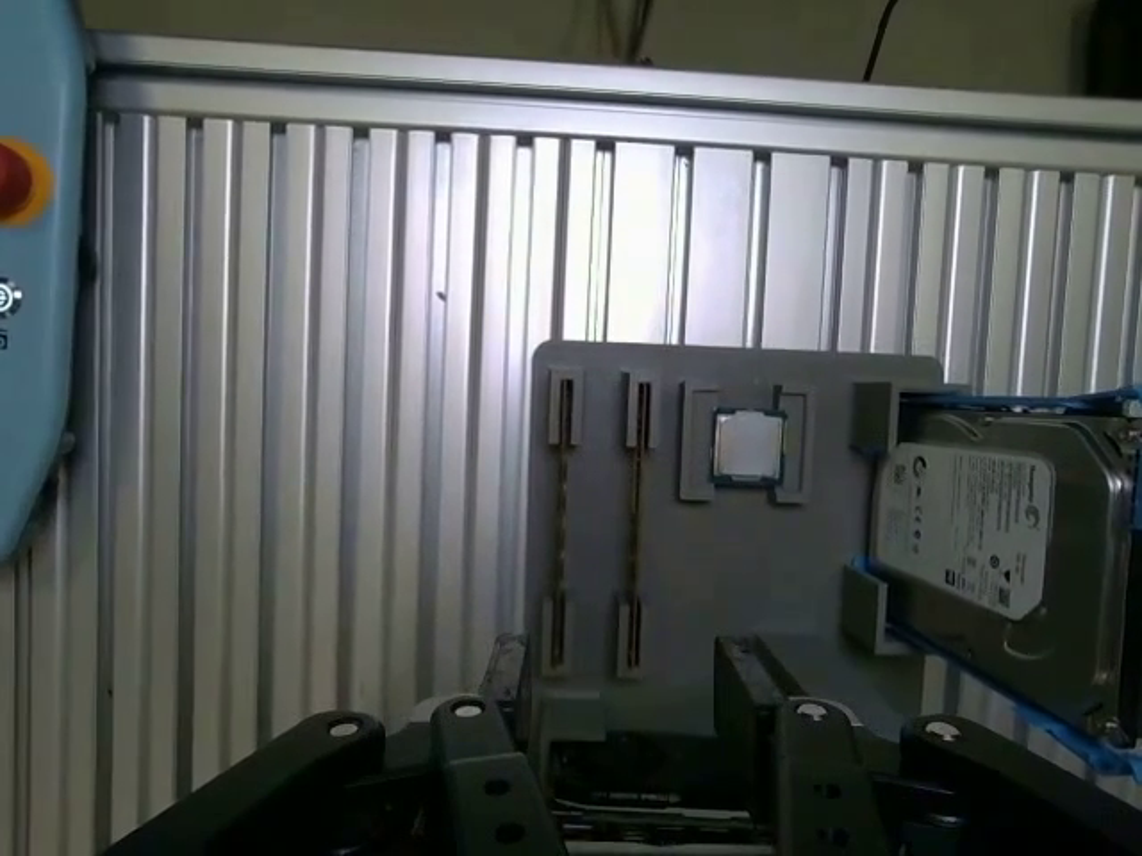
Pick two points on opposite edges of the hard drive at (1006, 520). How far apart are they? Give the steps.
Real span ≈ 10.3 cm
Edge pixels: (1006, 407), (1006, 692)
Span in the image = 692 − 407 = 285 px
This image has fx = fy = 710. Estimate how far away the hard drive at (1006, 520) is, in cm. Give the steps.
Depth = focal length × real span / span in the image = 710 × 10.3 / 285 = 25.7 cm
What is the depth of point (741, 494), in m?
0.349
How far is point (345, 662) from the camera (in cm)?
35.4
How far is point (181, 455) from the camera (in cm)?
34.4
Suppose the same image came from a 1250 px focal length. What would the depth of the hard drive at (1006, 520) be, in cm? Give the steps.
Depth = focal length × real span / span in the image = 1250 × 10.3 / 285 = 45.2 cm
